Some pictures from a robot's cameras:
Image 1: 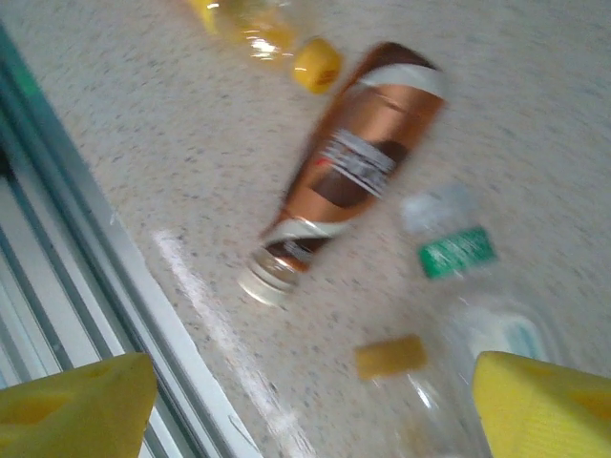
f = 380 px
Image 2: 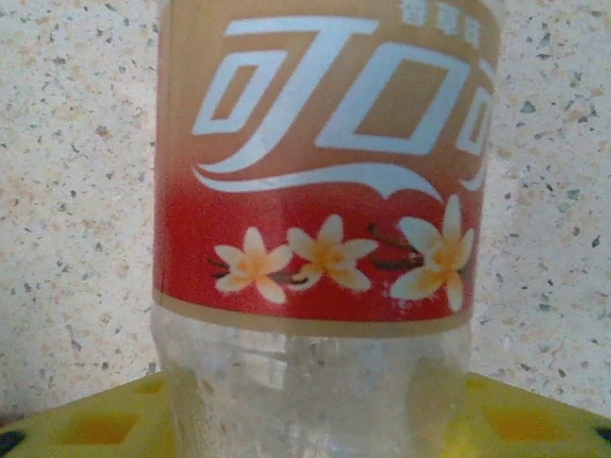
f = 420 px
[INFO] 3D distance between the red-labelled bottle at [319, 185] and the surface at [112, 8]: 10.6 centimetres
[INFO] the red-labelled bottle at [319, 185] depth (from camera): 5.1 centimetres
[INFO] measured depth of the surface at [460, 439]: 6.3 centimetres
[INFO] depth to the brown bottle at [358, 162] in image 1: 19.9 centimetres
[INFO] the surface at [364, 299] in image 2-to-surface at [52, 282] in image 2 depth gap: 7.1 centimetres
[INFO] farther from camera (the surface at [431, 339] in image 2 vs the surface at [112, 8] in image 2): The surface at [112, 8] in image 2
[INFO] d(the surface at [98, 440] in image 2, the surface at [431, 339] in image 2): 5.8 centimetres
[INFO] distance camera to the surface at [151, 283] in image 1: 26.3 centimetres
